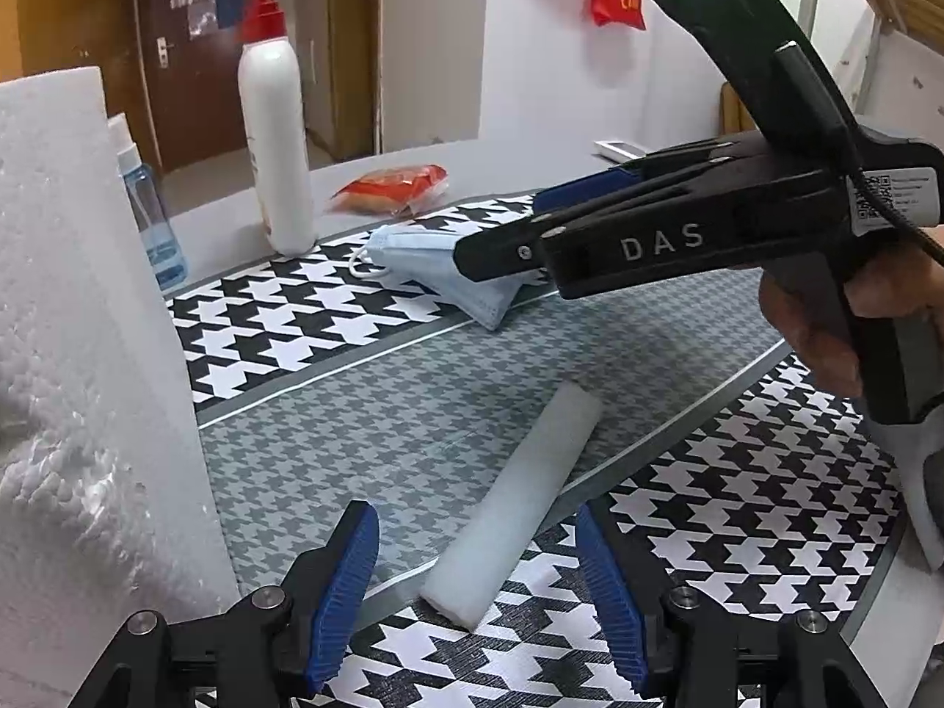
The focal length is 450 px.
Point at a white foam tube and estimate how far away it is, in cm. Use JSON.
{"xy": [478, 562], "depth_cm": 14.0}
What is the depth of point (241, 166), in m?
2.58
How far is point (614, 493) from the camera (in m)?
0.17
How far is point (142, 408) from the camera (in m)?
0.10
